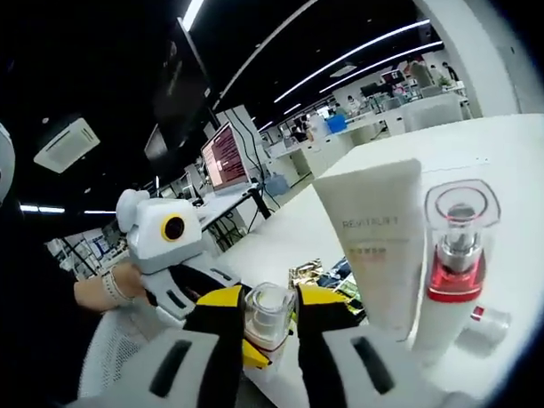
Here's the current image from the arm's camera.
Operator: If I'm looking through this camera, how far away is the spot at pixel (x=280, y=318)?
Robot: The estimated depth of the spot at pixel (x=280, y=318) from the camera is 0.10 m.
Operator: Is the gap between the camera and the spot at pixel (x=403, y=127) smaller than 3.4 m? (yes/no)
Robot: Yes
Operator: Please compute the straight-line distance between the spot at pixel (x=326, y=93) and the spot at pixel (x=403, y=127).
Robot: Straight-line distance, the spot at pixel (x=326, y=93) to the spot at pixel (x=403, y=127): 4.05 m.
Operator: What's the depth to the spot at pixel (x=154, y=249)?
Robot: From the viewpoint of this photo, the spot at pixel (x=154, y=249) is 0.14 m away.
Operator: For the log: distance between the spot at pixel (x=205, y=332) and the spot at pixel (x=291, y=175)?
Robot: The spot at pixel (x=205, y=332) and the spot at pixel (x=291, y=175) sit about 3.77 m from each other.
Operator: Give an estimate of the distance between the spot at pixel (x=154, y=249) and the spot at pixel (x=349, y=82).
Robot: The real-world distance between the spot at pixel (x=154, y=249) and the spot at pixel (x=349, y=82) is approximately 5.93 m.
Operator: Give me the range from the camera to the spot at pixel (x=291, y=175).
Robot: From the lens, the spot at pixel (x=291, y=175) is about 3.75 m away.
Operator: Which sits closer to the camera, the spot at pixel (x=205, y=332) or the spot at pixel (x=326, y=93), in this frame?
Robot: The nearer to the camera, of the spot at pixel (x=205, y=332) and the spot at pixel (x=326, y=93), is the spot at pixel (x=205, y=332).
